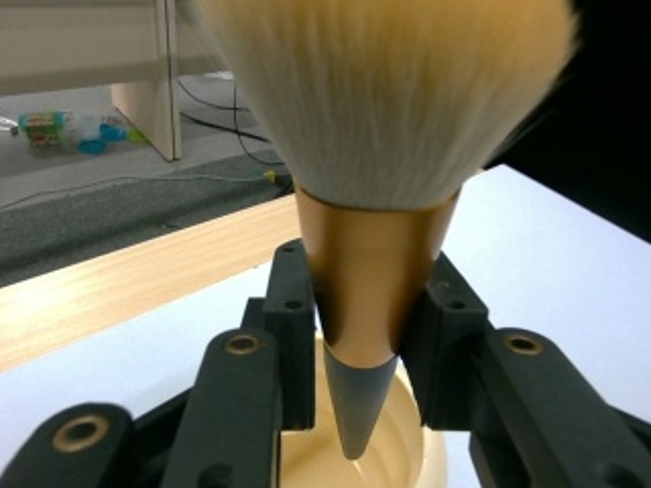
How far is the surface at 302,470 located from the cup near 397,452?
Approx. 0.060 m.
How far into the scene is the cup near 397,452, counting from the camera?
Approx. 0.216 m.
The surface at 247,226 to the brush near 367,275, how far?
Approx. 0.391 m.
